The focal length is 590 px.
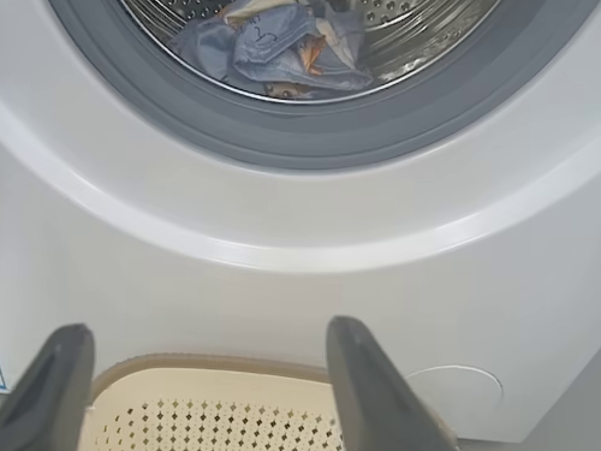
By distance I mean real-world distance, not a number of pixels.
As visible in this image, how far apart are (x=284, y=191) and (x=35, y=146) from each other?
0.542ft

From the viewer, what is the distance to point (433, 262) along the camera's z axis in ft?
1.382

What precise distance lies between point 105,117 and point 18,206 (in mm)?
88

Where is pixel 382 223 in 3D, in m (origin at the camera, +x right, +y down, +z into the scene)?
(0.056, -0.001, 0.417)

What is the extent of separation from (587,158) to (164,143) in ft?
0.863

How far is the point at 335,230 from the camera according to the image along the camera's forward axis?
420 mm

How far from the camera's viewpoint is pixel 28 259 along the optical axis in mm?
402

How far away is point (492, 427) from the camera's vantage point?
1.832 ft

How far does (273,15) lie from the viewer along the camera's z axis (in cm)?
44.0

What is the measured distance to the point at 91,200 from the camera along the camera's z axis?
378 millimetres

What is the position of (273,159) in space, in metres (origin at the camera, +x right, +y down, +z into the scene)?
(-0.018, -0.043, 0.386)

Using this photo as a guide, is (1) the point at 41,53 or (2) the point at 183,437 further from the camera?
(2) the point at 183,437

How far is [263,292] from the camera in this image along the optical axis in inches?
17.02

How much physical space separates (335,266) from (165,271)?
0.401ft

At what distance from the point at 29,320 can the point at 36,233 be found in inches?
3.84

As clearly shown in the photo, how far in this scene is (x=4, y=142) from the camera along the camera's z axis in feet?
1.111

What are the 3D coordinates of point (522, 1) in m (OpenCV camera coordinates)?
(0.125, -0.127, 0.349)

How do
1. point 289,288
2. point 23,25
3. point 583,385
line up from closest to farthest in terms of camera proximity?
point 23,25, point 289,288, point 583,385

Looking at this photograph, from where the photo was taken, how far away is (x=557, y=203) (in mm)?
395

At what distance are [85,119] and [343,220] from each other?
0.609ft

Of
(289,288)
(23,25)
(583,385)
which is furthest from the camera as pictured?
(583,385)

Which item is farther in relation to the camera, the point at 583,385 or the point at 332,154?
the point at 583,385

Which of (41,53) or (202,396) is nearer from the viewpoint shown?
(41,53)
